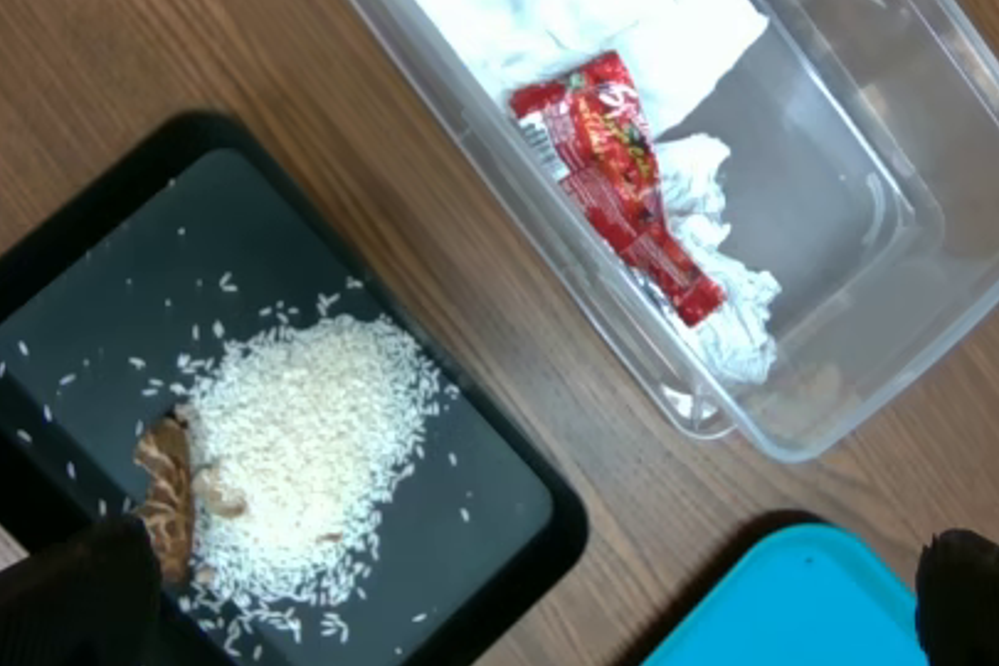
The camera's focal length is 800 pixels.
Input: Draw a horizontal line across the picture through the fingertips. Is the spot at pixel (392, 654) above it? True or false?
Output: False
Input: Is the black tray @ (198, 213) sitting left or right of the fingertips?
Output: left
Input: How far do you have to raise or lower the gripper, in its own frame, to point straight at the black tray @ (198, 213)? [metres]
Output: down: 0.067
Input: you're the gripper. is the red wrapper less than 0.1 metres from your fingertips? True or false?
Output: False
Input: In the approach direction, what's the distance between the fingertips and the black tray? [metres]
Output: 0.286
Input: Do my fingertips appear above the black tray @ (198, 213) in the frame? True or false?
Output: False
